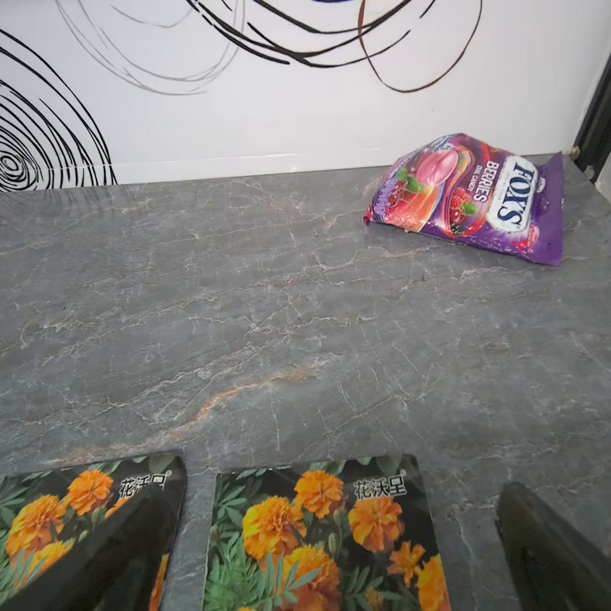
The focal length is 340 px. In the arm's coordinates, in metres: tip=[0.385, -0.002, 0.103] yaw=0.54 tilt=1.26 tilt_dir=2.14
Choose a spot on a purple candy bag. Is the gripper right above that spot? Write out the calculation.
Purple candy bag: at (462, 192)
Going straight down, the gripper lands at: (354, 571)
Gap right in the image: about 0.108 m
Gap up in the image: about 0.254 m
Image right, in the arm's axes = (cos(yaw), sin(yaw)) = (cos(0.54), sin(0.54)) = (0.858, 0.514)
Image up, in the arm's axes = (-sin(yaw), cos(yaw)) = (-0.514, 0.858)
Move = gap right * image right + gap up * image up = 0.108 * (0.858, 0.514) + 0.254 * (-0.514, 0.858) = (-0.038, 0.273) m
Target = tip + move = (0.385, -0.002) + (-0.038, 0.273) = (0.347, 0.271) m
Distance to move = sqrt((-0.038)^2 + 0.273^2) = 0.276 m
Lined up (within 0.02 m)? 0.276 >= 0.02, so no
